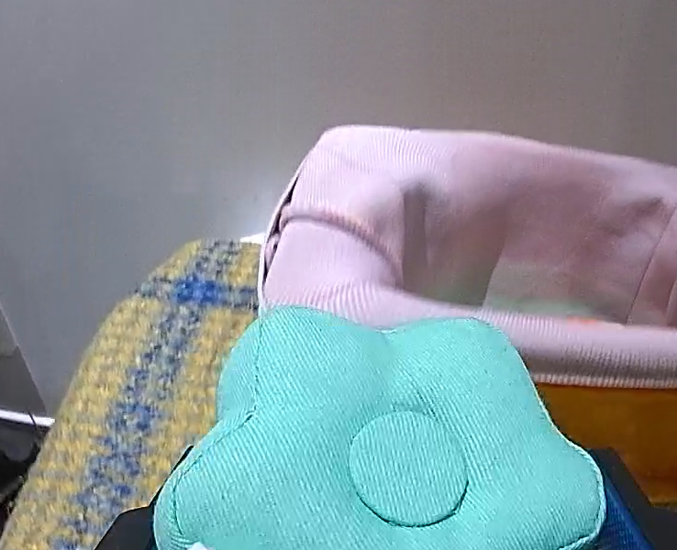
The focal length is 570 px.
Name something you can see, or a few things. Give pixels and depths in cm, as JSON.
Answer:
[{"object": "teal flower-shaped cushion", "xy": [379, 484], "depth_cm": 8.7}, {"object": "orange basket", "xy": [645, 429], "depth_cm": 26.6}]

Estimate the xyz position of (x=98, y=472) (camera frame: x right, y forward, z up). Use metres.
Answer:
(-0.154, 0.317, -0.121)

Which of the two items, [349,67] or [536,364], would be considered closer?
[536,364]

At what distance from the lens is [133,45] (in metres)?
0.432

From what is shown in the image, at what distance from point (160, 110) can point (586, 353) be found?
15.91 inches

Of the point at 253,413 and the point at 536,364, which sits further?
the point at 536,364

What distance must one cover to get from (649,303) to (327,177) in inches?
8.99

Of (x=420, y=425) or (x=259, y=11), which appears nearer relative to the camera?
(x=420, y=425)

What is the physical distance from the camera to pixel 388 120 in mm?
484

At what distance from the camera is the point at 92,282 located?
580 mm

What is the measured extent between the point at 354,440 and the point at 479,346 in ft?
0.105

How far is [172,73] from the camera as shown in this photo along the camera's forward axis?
1.478 feet

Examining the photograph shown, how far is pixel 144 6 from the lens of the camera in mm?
412

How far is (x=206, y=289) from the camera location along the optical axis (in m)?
0.456

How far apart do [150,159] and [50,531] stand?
0.335 meters

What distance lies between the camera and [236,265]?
48.2 centimetres

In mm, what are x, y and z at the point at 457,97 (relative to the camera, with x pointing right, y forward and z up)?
(101, 471, 157)

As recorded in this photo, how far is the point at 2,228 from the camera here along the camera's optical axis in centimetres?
53.5
